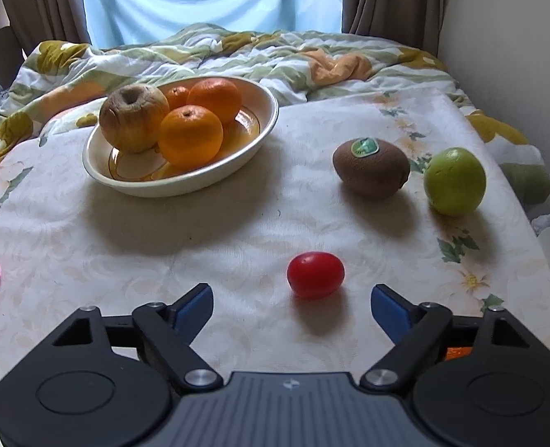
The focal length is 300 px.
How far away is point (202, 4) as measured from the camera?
45.51 inches

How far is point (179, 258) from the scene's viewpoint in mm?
207

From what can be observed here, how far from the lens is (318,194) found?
241mm

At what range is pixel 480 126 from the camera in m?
0.447

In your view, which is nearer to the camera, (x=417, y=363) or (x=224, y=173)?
(x=417, y=363)

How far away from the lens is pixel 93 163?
242mm

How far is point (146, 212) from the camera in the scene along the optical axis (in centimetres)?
23.7

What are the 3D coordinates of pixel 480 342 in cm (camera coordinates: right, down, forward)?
(5.4, 3.2, 6.3)

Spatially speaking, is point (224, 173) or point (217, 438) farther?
point (224, 173)

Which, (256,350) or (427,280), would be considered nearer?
(256,350)

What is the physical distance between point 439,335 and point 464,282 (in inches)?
5.54

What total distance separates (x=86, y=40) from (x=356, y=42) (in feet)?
4.147

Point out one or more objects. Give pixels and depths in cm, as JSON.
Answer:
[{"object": "brownish apple", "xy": [133, 118], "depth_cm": 23.9}, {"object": "red tomato", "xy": [316, 275], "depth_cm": 17.3}, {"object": "green apple", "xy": [455, 187], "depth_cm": 19.6}, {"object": "bowl", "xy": [187, 177], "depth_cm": 20.9}, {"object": "green sticker", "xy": [365, 147], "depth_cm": 21.5}]

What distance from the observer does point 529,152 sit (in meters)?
0.397

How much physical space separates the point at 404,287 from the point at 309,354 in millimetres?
75

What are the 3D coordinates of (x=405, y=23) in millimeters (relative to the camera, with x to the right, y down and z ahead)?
(565, -883, 1056)

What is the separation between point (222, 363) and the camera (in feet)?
0.524

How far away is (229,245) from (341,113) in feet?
0.657
